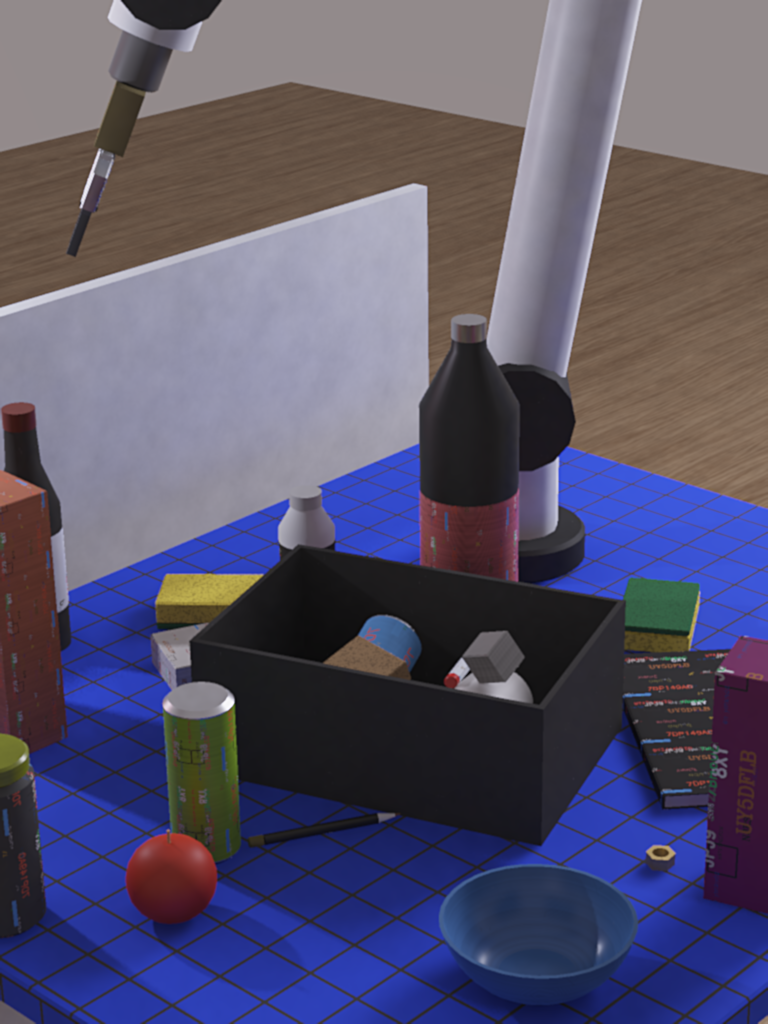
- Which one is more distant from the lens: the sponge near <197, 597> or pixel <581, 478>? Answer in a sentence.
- The farther one is pixel <581, 478>.
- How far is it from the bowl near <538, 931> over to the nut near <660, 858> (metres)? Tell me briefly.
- ~0.13 m
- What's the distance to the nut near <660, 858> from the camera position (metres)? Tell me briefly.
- Approximately 1.62 m.
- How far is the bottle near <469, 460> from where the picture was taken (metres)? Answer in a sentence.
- It's about 1.85 m away.
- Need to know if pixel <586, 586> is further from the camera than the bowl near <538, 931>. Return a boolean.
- true
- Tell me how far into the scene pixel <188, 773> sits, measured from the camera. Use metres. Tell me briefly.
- Roughly 1.60 m from the viewpoint.
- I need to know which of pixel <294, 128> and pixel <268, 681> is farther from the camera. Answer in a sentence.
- It would be pixel <294, 128>.
